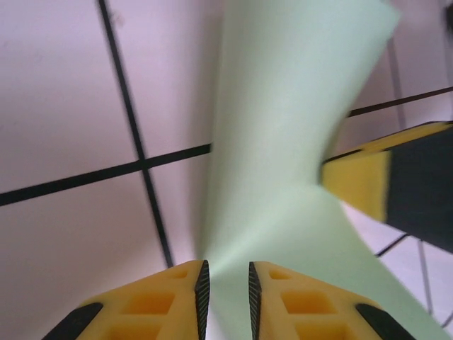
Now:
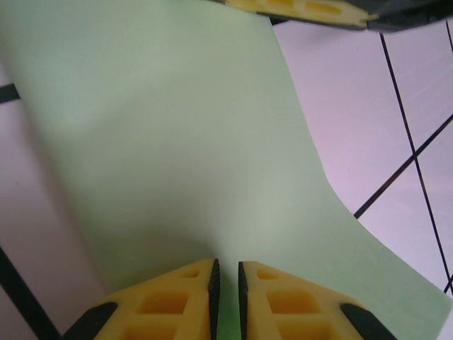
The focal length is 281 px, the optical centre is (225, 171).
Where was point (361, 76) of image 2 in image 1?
hidden
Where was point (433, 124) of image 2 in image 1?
hidden
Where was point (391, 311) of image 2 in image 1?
out of view
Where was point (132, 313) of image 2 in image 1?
on the gripper
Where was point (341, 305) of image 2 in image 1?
on the gripper
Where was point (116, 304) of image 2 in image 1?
on the gripper
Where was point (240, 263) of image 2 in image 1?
on the gripper
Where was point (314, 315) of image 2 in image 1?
on the gripper
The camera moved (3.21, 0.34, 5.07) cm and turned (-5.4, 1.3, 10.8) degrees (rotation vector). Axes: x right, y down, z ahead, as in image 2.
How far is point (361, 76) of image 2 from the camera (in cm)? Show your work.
Match in image 1: hidden, so can't triangulate
Depth by eye ≈ 14.8 cm
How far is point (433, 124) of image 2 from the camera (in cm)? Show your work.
Match in image 1: hidden, so can't triangulate
Depth by eye ≈ 19.4 cm
